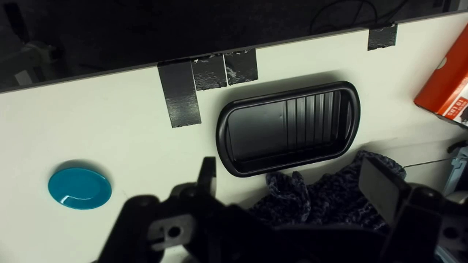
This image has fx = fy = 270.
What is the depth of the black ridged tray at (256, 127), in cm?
47.9
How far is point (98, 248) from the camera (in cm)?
55.3
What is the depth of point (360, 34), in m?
0.43
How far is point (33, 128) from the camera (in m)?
0.41
